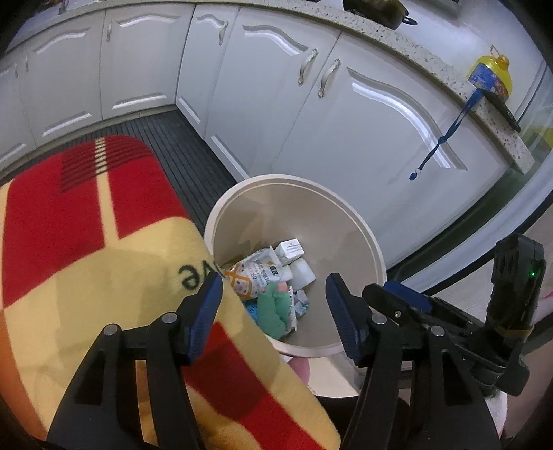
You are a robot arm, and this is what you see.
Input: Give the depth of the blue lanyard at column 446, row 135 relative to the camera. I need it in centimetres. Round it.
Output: The camera is 25 centimetres from the blue lanyard at column 446, row 135.
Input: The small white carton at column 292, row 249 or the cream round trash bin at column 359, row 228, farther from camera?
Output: I think the small white carton.
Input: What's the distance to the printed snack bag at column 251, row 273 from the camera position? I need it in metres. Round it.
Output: The printed snack bag at column 251, row 273 sits about 0.39 metres away.
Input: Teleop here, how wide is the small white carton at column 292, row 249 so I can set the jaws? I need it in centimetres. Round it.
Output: Approximately 5 centimetres.
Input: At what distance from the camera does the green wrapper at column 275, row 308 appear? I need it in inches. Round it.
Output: Approximately 15 inches.
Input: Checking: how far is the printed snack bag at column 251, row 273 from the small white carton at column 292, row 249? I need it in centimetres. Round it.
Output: My estimate is 9 centimetres.
